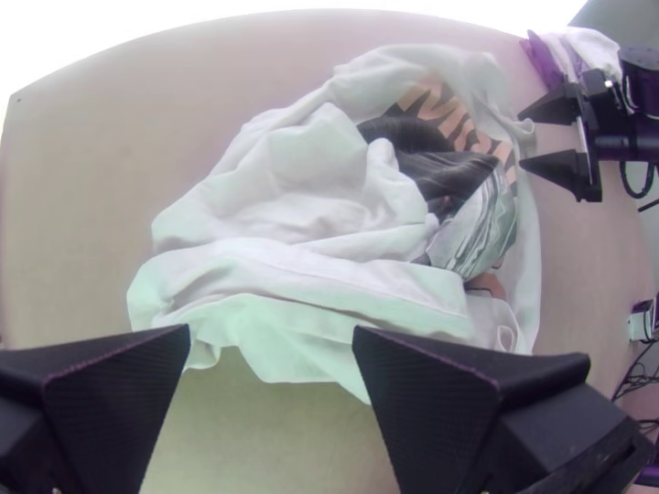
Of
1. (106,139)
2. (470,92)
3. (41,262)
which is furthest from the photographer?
(470,92)

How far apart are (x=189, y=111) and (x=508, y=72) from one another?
21.30 inches

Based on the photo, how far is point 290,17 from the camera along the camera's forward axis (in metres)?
0.35

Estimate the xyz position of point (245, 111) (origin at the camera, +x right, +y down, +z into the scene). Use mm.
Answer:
(-80, -139, 292)

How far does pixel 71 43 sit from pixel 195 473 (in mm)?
567

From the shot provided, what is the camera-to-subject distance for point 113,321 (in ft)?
0.70

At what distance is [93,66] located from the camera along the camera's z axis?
10.42 inches

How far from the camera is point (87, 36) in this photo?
27.7cm

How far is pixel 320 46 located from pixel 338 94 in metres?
0.12

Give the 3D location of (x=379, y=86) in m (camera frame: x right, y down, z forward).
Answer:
(0.059, -0.169, 0.304)

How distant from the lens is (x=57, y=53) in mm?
261

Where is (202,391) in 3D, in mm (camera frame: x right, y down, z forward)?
(-98, 118, 219)

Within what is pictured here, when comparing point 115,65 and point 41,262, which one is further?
point 115,65

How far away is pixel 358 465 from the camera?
23.4 centimetres

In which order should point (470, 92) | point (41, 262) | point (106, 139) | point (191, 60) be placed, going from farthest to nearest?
point (470, 92)
point (191, 60)
point (106, 139)
point (41, 262)

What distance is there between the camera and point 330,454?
23.1 cm

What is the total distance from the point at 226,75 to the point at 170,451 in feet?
1.25

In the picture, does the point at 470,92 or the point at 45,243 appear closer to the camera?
the point at 45,243

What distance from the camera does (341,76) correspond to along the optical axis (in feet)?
0.95

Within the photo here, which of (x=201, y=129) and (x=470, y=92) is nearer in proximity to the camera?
(x=201, y=129)

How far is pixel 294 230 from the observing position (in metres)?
0.21

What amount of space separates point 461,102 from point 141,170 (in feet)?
1.24

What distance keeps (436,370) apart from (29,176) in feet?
1.27
